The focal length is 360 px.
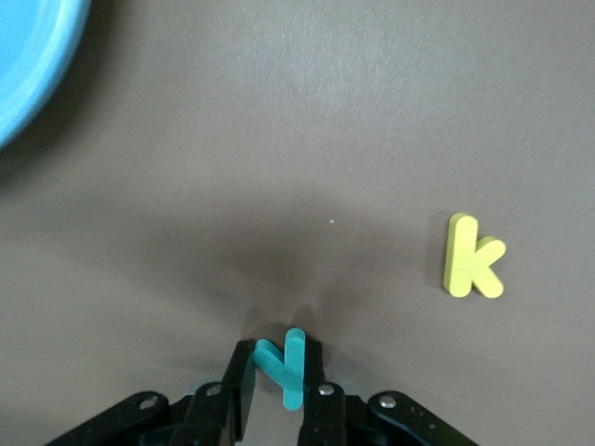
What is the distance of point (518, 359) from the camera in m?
0.16

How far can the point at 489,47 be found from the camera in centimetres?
13.3

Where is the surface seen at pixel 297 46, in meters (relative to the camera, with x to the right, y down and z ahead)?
(-0.001, -0.067, 0.134)

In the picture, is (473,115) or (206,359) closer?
(473,115)

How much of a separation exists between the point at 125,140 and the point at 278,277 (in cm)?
8.1

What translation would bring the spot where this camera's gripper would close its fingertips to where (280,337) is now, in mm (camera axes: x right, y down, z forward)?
(2, -14, -8)

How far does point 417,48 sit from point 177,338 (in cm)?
15.3

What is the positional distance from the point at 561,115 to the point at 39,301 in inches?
8.94

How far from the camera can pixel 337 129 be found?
0.458 feet

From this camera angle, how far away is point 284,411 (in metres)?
0.16

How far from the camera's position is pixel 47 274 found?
0.499 ft

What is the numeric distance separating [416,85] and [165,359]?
15.5 centimetres

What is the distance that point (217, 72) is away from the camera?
13.6 centimetres

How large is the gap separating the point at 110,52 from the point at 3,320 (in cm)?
12.4

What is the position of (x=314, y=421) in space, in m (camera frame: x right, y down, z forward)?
(0.004, 0.052, 0.095)

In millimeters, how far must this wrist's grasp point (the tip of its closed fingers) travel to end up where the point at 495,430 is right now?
105

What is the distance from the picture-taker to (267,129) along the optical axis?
140 mm

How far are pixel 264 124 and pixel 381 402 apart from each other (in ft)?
0.35

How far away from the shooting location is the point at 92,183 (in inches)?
5.65

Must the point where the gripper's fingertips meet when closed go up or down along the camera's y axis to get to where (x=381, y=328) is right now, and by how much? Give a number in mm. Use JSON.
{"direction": "up", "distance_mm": 18}

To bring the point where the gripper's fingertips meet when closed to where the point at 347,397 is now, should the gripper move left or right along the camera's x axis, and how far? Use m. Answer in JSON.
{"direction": "right", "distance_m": 0.026}

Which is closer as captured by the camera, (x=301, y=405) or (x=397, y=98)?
(x=397, y=98)

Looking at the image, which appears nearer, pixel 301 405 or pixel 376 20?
pixel 376 20

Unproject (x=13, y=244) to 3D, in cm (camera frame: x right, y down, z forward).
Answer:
(-12.0, 0.7, 14.9)

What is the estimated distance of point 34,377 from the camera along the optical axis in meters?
0.16
